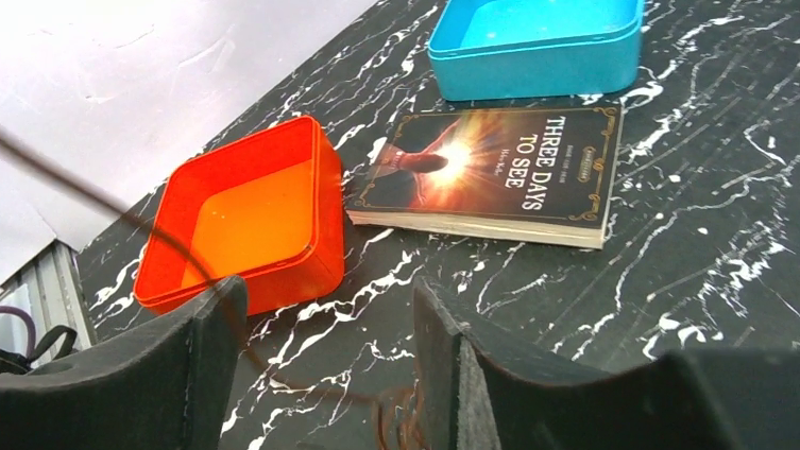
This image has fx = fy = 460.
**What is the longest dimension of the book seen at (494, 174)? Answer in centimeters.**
20.6

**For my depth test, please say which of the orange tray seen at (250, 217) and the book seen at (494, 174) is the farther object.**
orange tray

